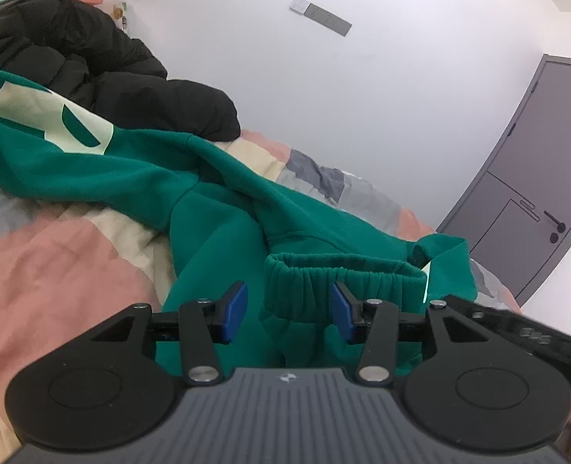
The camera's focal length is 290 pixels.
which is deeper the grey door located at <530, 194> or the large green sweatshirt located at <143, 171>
the grey door
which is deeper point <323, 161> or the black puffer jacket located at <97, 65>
point <323, 161>
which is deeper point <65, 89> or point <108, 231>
point <65, 89>
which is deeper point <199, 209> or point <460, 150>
point <460, 150>
